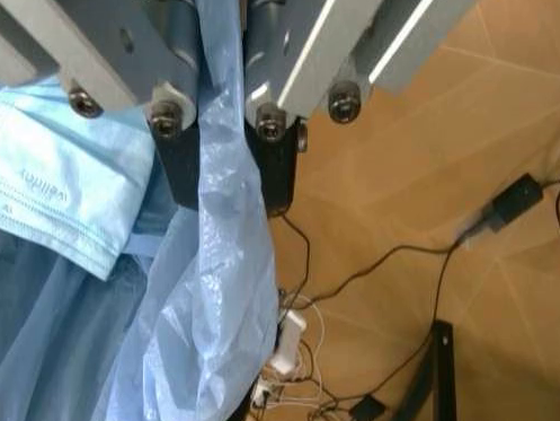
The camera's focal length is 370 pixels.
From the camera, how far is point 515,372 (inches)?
47.2

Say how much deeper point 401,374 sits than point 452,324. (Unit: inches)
7.9

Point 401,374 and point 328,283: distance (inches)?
16.7

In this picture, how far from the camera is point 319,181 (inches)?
40.5

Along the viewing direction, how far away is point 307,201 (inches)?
42.2

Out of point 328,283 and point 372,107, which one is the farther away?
point 328,283

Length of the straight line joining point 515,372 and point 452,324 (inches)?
10.1

